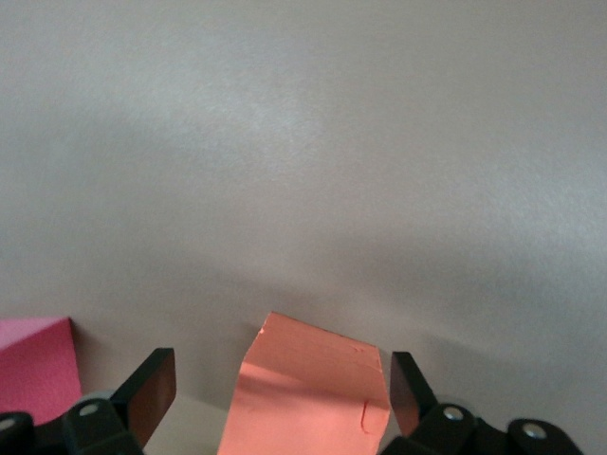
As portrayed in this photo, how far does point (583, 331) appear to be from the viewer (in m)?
0.19

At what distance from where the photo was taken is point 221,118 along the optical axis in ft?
0.64

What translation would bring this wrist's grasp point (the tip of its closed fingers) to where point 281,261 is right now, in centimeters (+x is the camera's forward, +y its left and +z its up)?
(3.6, 0.3, 4.6)

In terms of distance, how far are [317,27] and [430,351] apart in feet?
0.58

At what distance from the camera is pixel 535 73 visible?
6.81 inches

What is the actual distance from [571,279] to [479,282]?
44mm

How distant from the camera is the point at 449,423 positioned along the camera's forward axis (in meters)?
0.10

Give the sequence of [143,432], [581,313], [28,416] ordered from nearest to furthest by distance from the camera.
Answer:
[28,416] < [143,432] < [581,313]

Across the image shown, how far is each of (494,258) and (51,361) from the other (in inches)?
9.84

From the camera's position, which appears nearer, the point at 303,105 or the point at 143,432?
the point at 143,432

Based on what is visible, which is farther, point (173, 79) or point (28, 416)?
point (173, 79)

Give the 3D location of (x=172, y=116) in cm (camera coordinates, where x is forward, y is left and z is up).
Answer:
(19.7, 7.2, 6.2)

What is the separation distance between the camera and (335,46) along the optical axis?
182 millimetres

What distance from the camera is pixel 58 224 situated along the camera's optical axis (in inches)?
8.44

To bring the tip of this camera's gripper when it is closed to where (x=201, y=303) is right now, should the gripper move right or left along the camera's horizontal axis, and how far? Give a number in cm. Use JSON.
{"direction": "left", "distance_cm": 5.0}

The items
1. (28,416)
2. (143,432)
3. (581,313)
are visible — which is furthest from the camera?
(581,313)

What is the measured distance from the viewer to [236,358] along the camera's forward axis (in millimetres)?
211

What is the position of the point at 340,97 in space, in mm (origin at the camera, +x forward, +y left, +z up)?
(185, -17, 68)

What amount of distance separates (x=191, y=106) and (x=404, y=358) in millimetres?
162

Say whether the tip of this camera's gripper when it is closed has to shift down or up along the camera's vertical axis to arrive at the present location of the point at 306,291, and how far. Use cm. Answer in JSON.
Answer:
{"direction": "up", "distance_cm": 3.0}

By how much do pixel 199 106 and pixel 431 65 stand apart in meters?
0.12

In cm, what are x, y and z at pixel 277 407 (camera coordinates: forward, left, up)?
(14.2, 1.1, -6.8)

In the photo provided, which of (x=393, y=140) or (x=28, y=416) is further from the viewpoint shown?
(x=393, y=140)

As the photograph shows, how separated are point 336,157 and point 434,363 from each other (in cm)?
12.2

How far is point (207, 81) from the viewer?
0.19 m

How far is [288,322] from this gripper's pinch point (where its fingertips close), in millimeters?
36

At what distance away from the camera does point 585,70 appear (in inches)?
6.70
